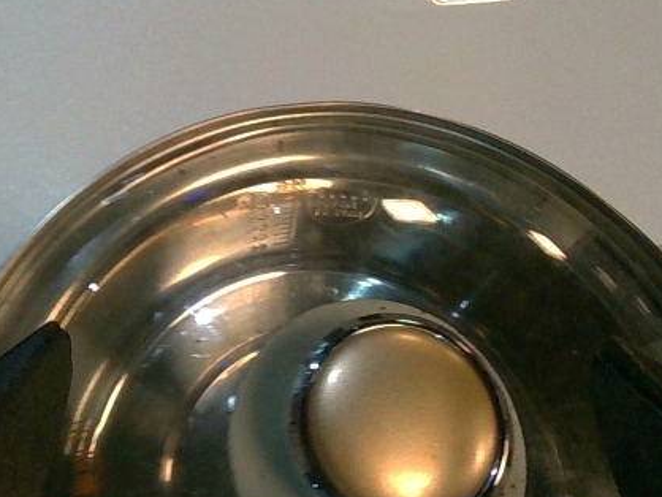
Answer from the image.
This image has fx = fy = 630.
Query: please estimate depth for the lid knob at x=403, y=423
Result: approximately 5.1 inches
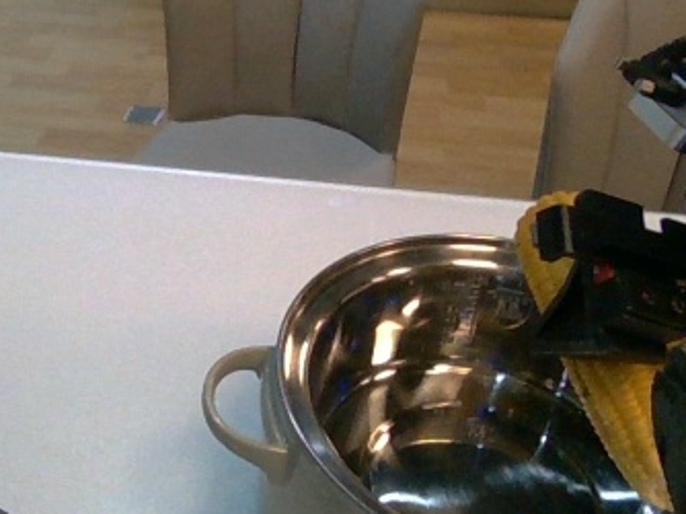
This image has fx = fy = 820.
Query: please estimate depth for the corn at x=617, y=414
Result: approximately 12.4 inches
